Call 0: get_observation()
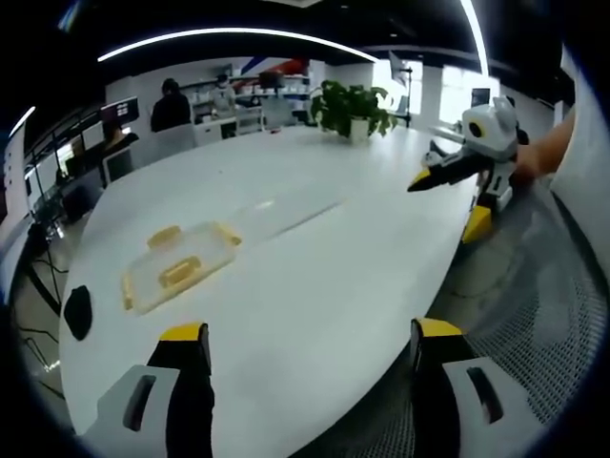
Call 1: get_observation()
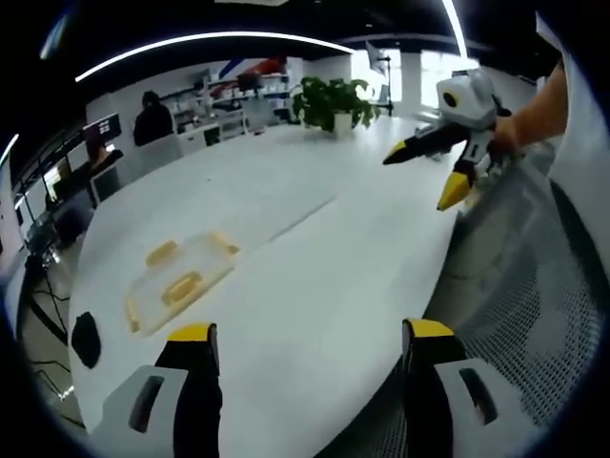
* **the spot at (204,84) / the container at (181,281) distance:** 546 cm
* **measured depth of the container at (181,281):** 20 cm
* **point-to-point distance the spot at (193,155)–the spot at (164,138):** 31 cm
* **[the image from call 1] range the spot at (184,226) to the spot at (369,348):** 38 cm
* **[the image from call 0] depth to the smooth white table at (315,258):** 26 cm
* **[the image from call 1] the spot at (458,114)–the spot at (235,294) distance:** 37 cm
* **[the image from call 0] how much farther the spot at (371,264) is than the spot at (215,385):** 13 cm
